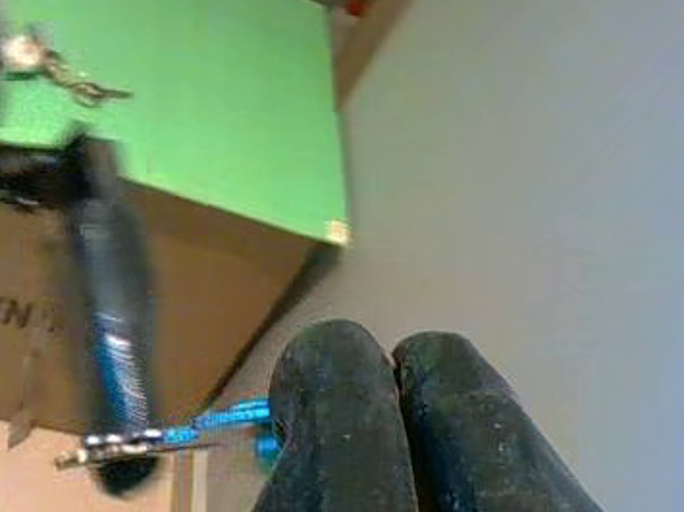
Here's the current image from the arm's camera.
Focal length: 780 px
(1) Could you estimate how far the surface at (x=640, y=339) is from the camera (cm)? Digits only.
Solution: 38.7
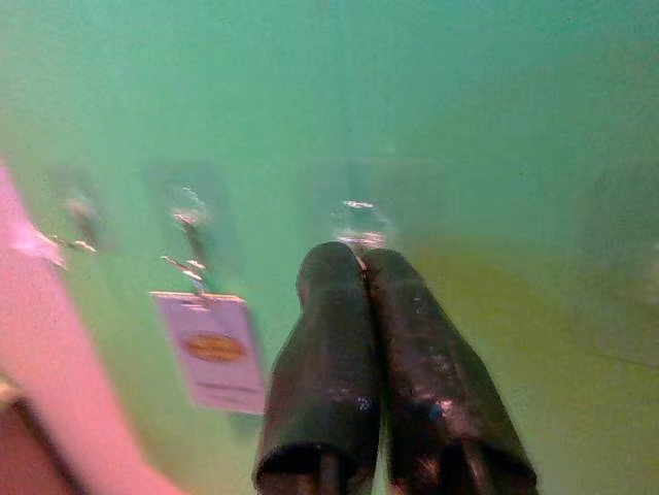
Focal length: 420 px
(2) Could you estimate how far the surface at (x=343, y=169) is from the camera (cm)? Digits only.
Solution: 14.2
